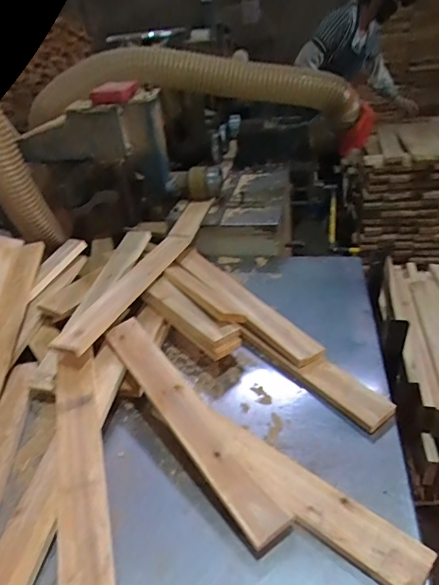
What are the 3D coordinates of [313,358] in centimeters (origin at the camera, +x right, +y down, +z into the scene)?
(19.8, 13.9, 86.8)

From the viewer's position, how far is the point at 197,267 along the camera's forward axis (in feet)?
3.869

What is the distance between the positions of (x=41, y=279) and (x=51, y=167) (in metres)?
0.602

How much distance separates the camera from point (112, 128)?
125.4cm

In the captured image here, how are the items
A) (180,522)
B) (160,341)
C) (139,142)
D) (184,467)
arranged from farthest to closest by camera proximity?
1. (139,142)
2. (160,341)
3. (184,467)
4. (180,522)

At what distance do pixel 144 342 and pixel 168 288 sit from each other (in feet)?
0.752

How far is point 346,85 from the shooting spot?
158.5 centimetres

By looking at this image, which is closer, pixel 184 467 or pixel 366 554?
pixel 366 554

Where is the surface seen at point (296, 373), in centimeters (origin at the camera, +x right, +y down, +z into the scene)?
(16.4, 17.1, 87.7)

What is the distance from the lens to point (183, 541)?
0.605 m

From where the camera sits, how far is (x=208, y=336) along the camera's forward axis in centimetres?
88.2

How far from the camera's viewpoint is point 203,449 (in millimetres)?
667

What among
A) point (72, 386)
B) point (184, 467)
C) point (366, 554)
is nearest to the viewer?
point (366, 554)

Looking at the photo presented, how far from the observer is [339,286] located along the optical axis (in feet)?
3.803

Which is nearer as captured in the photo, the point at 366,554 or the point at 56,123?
the point at 366,554

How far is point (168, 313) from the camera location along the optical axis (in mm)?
985

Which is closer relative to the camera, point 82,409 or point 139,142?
point 82,409

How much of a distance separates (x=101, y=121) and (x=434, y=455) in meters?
1.214

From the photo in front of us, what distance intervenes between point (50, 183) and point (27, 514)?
1.282 m

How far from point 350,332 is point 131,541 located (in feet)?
2.113

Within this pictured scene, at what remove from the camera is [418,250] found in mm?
2060

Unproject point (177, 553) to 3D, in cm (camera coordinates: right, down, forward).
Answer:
(-6.0, 37.5, 59.3)

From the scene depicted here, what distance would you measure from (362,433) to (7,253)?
979 millimetres
